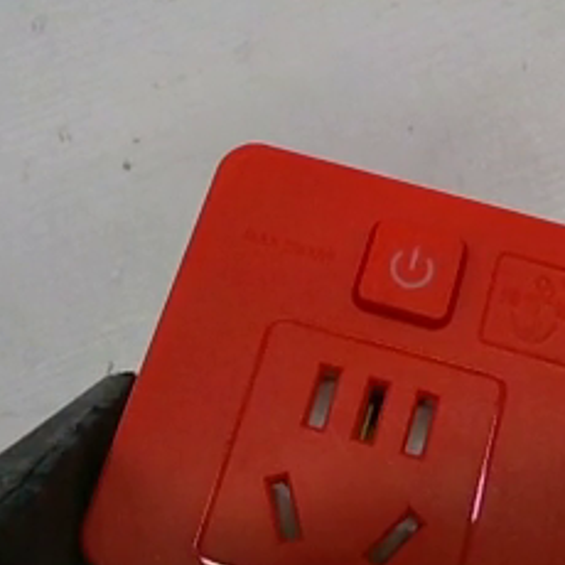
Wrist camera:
What's the actual width across the red button at [411, 271] in centimeters? Number only. 1.2
Along the viewing direction, how far away is the red adapter plug at [354, 455] in centimeters? Number only. 11.6
Tell me the distance from the camera to the red button at [411, 271]. In centimeters, please. Number only. 12.1
